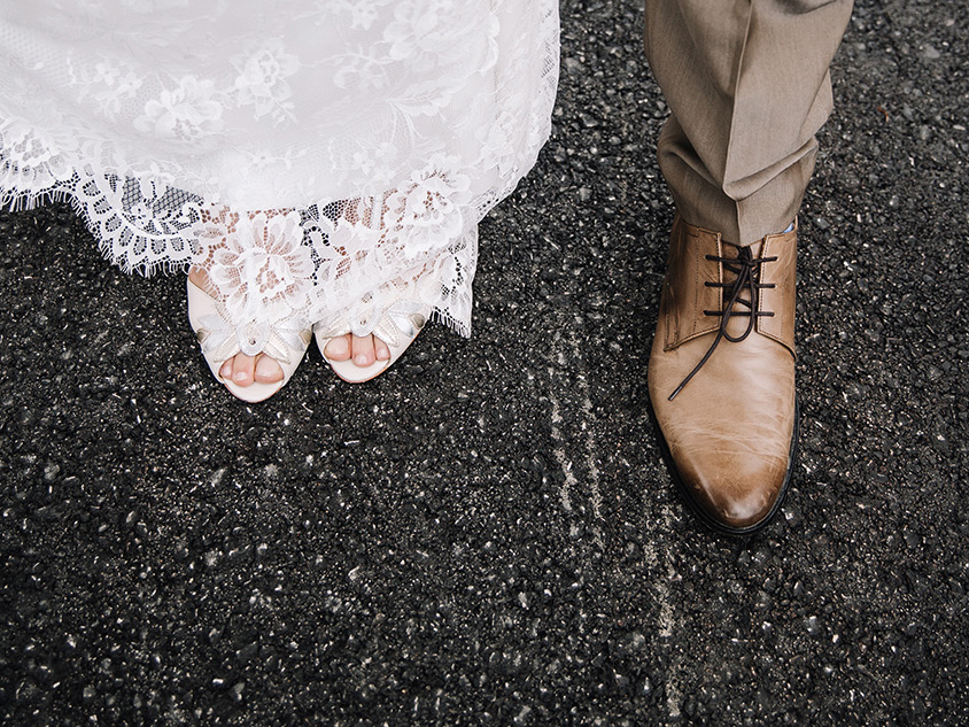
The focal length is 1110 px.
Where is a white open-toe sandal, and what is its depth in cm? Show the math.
Pixel: (230, 345)
Edge pixels: (190, 312), (289, 378)
Span in the image = √((289 - 190)² + (378 - 312)²) = 119 px
Real span ≈ 8.3 cm
Distance from the camera = focal length · real span / span in the image = 1110 · 8.3 / 119 = 77.4 cm
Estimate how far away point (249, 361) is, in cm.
76.7
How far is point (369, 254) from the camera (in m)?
0.74
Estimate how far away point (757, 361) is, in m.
0.78
